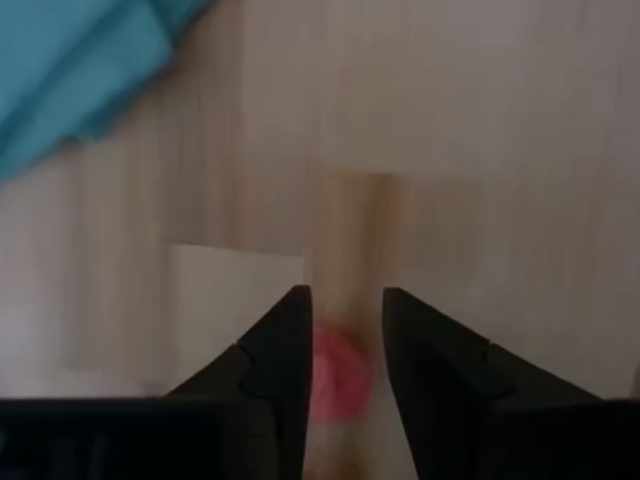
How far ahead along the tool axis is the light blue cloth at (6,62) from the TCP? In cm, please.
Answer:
Approx. 2.1 centimetres
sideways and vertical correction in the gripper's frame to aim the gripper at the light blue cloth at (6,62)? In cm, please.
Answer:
8.4 centimetres to the left, 5.7 centimetres up
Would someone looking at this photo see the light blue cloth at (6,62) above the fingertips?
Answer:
Yes
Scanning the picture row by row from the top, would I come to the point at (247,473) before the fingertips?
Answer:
No
